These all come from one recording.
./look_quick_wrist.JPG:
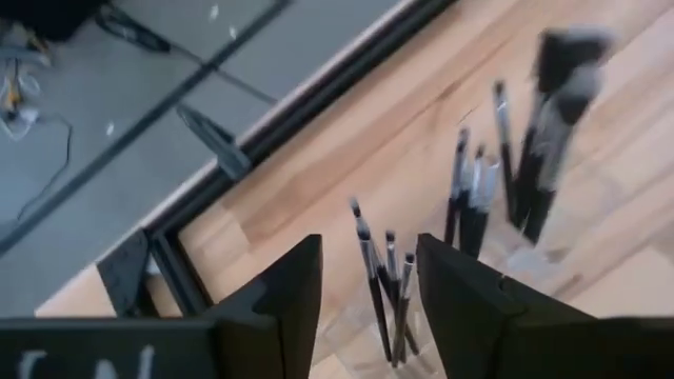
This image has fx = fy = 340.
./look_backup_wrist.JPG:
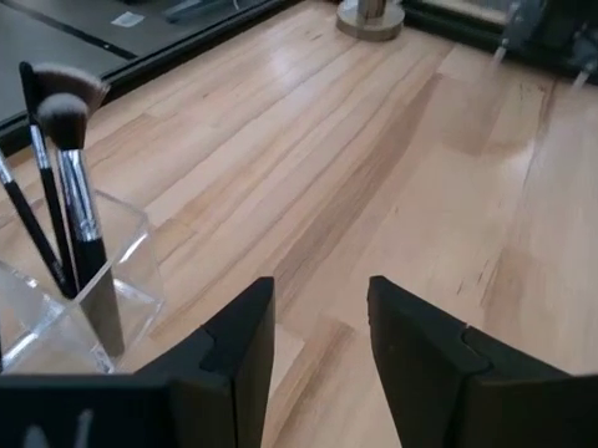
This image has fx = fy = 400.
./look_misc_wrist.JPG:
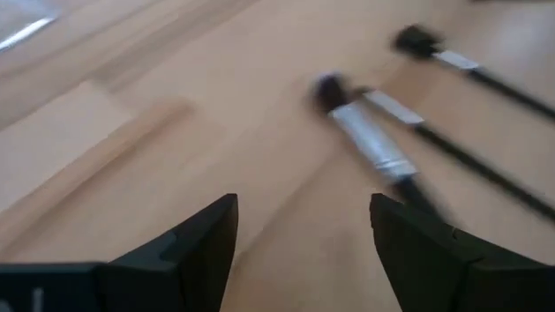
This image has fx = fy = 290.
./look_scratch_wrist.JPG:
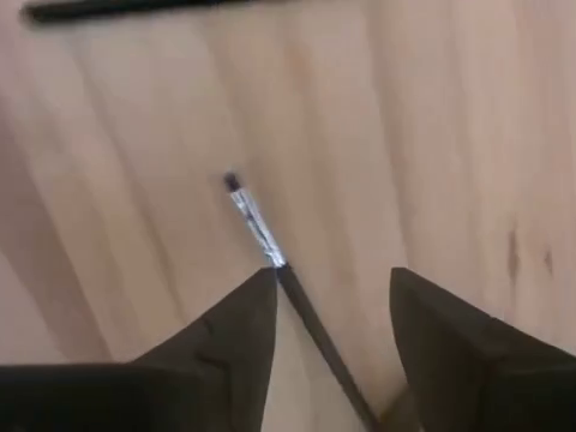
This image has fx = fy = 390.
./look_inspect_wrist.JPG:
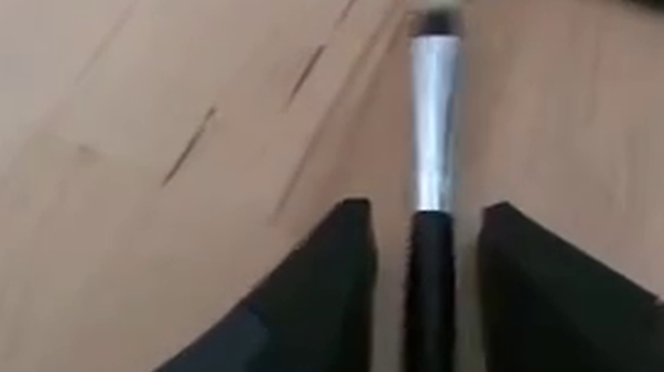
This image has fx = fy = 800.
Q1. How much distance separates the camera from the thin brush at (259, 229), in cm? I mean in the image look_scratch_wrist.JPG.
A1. 13.6 centimeters

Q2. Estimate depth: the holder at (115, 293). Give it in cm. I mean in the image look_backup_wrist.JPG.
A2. 21.1 centimeters

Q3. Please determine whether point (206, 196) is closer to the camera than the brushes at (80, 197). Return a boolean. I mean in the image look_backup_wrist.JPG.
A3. false

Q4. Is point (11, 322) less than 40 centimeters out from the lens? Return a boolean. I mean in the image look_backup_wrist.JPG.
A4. true

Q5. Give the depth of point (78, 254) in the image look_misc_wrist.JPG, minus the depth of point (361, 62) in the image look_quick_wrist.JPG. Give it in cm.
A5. -19.5 centimeters

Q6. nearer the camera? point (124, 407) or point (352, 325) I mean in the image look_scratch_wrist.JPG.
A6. point (124, 407)

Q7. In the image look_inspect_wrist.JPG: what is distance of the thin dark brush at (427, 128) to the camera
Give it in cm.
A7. 8.7 centimeters

